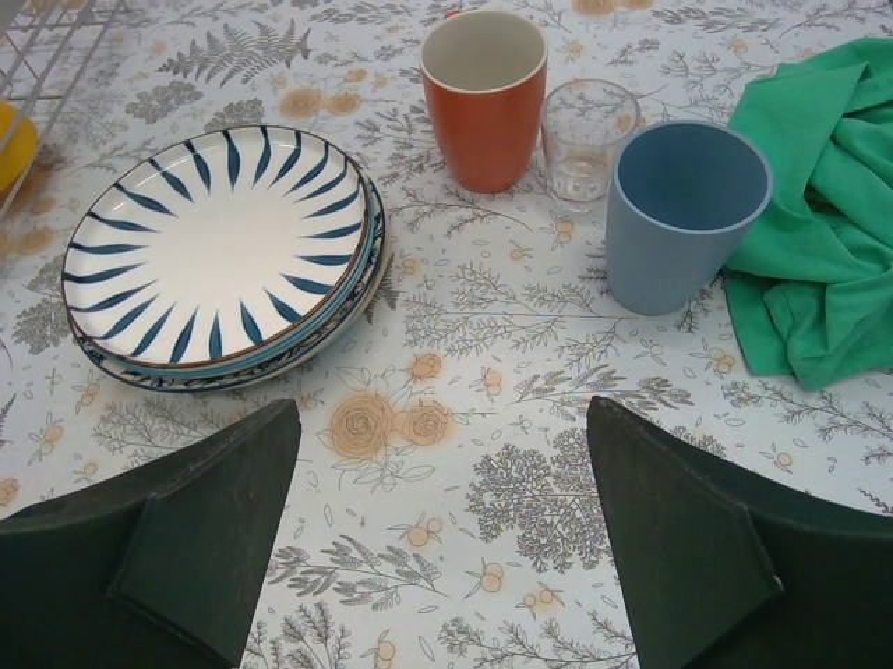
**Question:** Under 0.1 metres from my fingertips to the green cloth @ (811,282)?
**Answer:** no

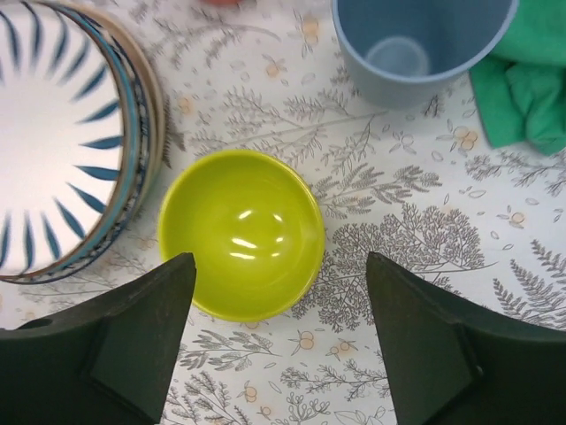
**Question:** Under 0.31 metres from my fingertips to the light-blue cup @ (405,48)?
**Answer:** yes

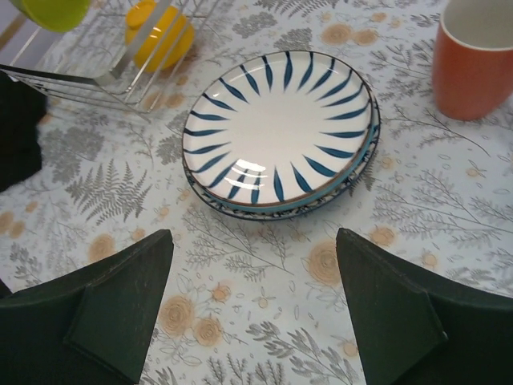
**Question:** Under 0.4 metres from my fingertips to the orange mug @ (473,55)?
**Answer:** yes

